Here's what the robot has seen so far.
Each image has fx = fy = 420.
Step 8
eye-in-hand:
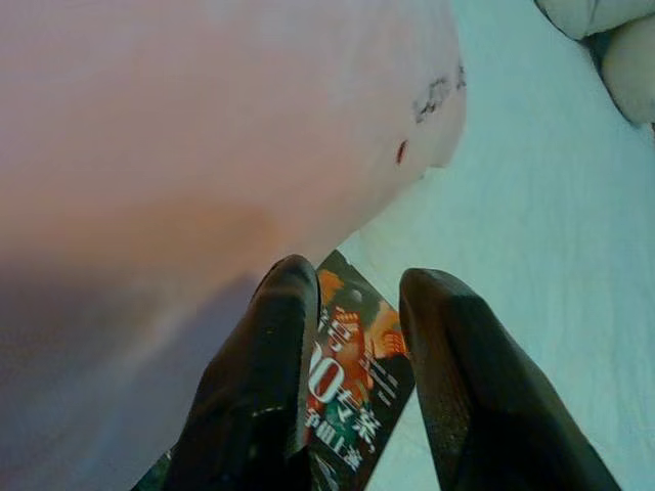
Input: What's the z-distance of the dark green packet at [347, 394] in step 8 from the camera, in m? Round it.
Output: About 0.24 metres.
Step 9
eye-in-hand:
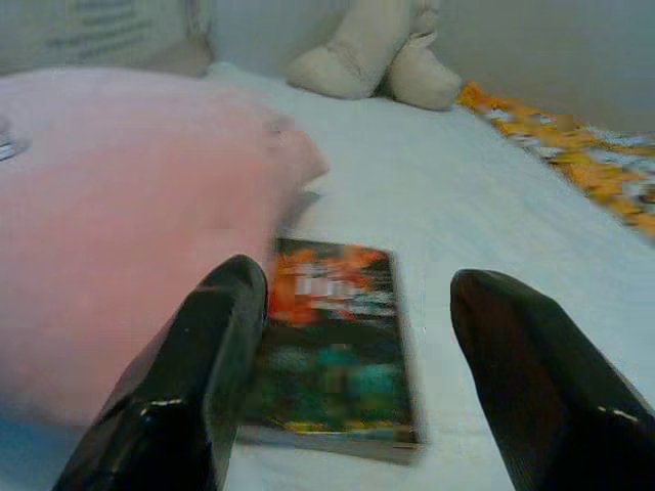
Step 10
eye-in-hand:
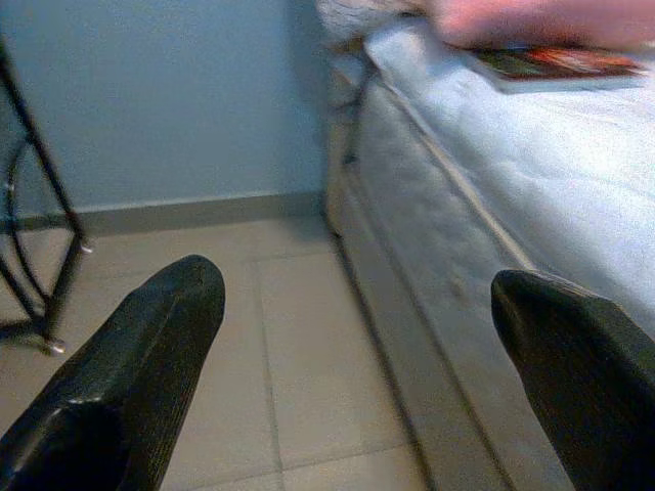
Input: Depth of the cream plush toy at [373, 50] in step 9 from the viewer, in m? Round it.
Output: About 0.97 metres.
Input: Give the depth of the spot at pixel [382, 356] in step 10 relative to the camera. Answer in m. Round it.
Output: About 0.90 metres.
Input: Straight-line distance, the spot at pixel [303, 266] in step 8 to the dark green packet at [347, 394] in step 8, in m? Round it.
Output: About 0.16 metres.
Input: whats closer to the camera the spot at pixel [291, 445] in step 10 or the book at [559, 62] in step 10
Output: The book at [559, 62] in step 10.
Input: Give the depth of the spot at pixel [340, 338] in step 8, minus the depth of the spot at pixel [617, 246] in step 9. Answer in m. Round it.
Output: -0.26 metres.
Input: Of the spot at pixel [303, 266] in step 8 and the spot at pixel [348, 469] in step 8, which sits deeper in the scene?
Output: The spot at pixel [348, 469] in step 8.
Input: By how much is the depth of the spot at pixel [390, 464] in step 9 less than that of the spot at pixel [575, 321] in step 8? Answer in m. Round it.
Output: 0.22 metres.
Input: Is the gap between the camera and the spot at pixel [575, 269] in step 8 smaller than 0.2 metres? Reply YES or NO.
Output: NO.
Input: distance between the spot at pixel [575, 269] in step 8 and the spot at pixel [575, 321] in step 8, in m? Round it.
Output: About 0.07 metres.
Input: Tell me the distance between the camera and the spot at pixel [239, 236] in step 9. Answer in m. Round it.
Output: About 0.26 metres.
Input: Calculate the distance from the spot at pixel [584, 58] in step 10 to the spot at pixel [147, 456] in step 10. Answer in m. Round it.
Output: About 0.71 metres.
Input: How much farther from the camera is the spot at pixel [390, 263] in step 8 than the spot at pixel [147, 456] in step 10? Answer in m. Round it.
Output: 0.23 metres.
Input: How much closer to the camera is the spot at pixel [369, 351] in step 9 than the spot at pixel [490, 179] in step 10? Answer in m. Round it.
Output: 0.19 metres.
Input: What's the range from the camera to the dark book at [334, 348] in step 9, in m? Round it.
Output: About 0.26 metres.
